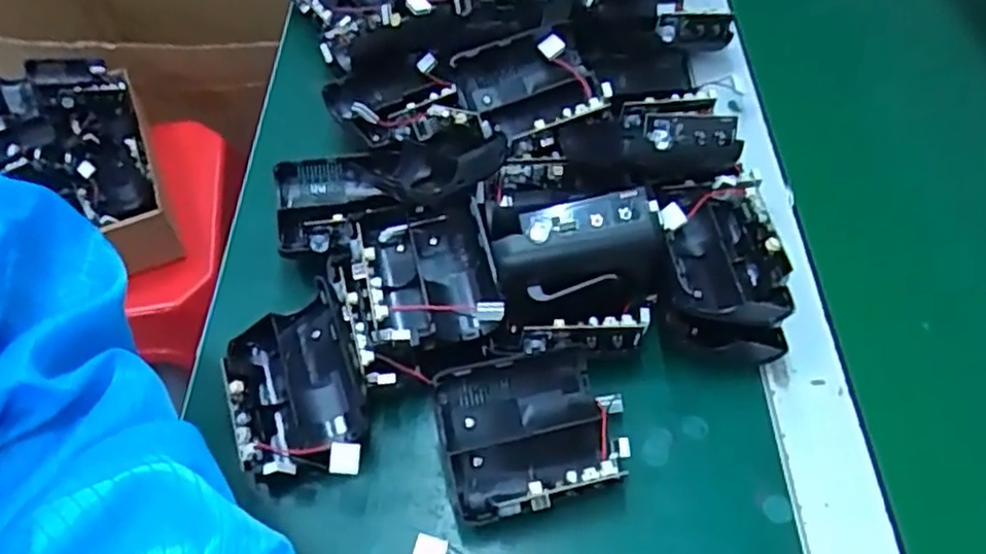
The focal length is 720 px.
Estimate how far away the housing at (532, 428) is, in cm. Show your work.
Endpoints: (441, 448), (620, 403)
Real span ≈ 8.6 cm
Apparent span = √((620 − 441)² + (448 − 403)²) = 185 px
Depth = focal length × real span ÷ apparent span = 720 × 8.6 ÷ 185 = 33.5 cm
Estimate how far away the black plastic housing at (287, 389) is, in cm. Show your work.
Endpoints: (318, 279), (318, 469)
Real span ≈ 9.2 cm
Apparent span = 469 − 279 = 190 px
Depth = focal length × real span ÷ apparent span = 720 × 9.2 ÷ 190 = 34.9 cm
